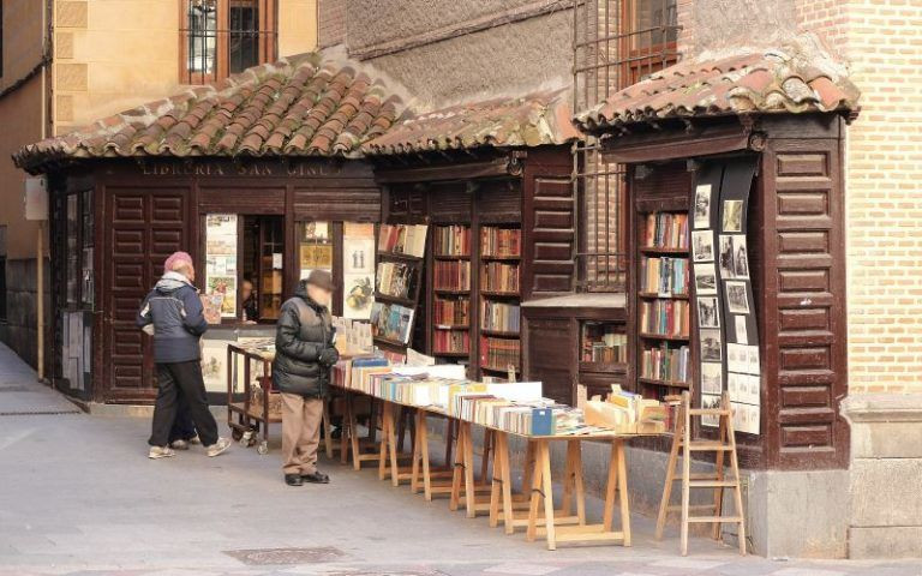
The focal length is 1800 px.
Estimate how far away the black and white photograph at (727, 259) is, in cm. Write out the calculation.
Edge pixels: (726, 235), (727, 278)
Physical size: about 32.3 cm
Size in the image = sqrt((727 - 726)^2 + (278 - 235)^2) = 43 px
Depth = focal length * physical size / size in the image = 1800 * 32.3 / 43 = 1352.1 cm
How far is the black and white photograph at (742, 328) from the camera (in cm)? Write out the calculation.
Edge pixels: (739, 315), (742, 344)
Physical size: about 21.5 cm
Size in the image = sqrt((742 - 739)^2 + (344 - 315)^2) = 29 px
Depth = focal length * physical size / size in the image = 1800 * 21.5 / 29 = 1334.5 cm
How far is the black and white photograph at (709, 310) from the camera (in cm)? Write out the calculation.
Edge pixels: (708, 296), (708, 327)
Physical size: about 23.9 cm
Size in the image = 327 - 296 = 31 px
Depth = focal length * physical size / size in the image = 1800 * 23.9 / 31 = 1387.7 cm
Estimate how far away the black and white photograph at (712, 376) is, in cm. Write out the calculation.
Edge pixels: (712, 362), (712, 393)
Physical size: about 23.9 cm
Size in the image = 393 - 362 = 31 px
Depth = focal length * physical size / size in the image = 1800 * 23.9 / 31 = 1387.7 cm
